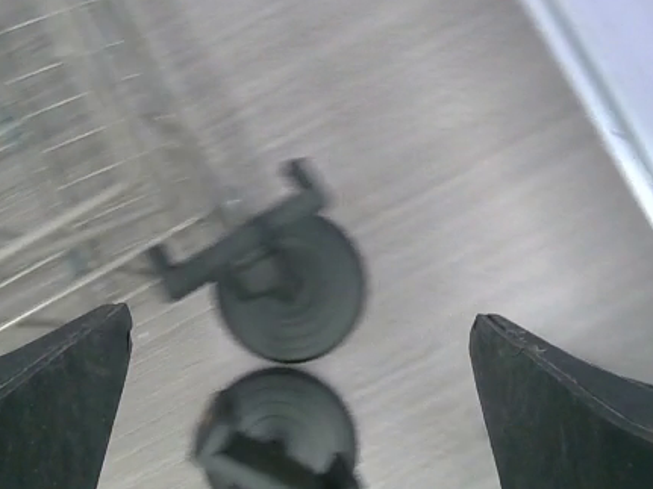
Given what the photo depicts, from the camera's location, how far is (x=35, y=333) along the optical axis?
0.440 m

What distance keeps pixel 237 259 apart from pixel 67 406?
0.123 meters

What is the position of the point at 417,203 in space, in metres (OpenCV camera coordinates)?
(0.067, -0.030, 0.445)

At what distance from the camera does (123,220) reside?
17.67 inches

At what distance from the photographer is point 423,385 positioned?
42.9 centimetres

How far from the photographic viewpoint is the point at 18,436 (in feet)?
0.300

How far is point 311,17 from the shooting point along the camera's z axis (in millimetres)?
465

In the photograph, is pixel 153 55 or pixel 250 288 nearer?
pixel 250 288

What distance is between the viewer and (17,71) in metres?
0.465

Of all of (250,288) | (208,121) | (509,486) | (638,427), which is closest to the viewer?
(638,427)

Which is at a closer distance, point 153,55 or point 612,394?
point 612,394

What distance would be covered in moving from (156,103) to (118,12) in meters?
0.084

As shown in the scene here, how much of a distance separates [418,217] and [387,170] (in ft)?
0.140

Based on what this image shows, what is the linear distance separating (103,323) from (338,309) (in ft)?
1.008

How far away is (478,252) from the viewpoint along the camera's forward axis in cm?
43.9

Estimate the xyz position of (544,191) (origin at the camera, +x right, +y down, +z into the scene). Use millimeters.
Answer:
(161, -39, 443)

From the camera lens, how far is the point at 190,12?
468 millimetres

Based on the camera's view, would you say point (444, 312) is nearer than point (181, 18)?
Yes

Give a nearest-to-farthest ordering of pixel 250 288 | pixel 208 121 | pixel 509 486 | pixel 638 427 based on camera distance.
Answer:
pixel 638 427 → pixel 509 486 → pixel 250 288 → pixel 208 121

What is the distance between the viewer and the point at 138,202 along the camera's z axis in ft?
1.477

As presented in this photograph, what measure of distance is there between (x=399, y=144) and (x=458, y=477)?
24.6 centimetres

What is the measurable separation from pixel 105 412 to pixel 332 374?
12.22 inches

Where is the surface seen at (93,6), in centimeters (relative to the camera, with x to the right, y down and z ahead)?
(-18.8, -19.1, 47.1)
